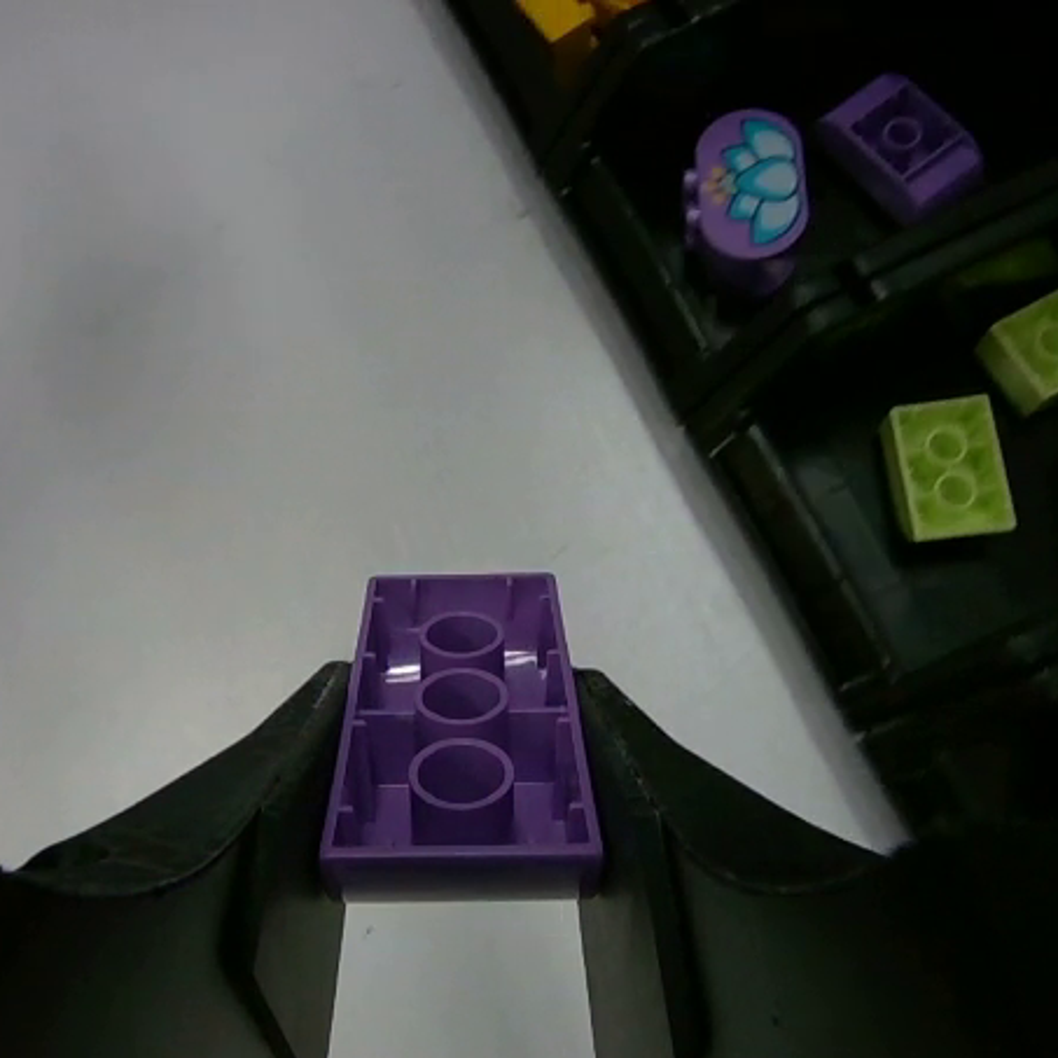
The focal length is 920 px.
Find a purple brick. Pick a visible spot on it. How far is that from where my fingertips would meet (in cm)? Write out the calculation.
Where the fingertips would meet: pixel (462, 685), depth ~ 14.9 cm
Purple brick: pixel (461, 799), depth ~ 11.7 cm
Ahead = object depth - fingertip depth = 11.7 - 14.9 = -3.2 cm
Right of the fingertips ~ 0.0 cm
Down from the fingertips ~ 1.0 cm
Total distance = sqrt(ahead**2 + right**2 + down**2) = sqrt((-3.2)**2 + 0.0**2 + 1.0**2) = 3.4 cm
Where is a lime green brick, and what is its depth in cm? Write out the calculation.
Location: (949, 484)
Edges: (936, 403), (958, 536)
Size in pixels = sqrt((958 - 936)**2 + (536 - 403)**2) = 135 px
True size ~ 4.7 cm
Distance from the camera = focal length * true size / size in pixels = 920 * 4.7 / 135 = 32.0 cm
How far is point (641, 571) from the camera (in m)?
0.346
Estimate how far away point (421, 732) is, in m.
0.124
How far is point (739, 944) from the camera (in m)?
0.053
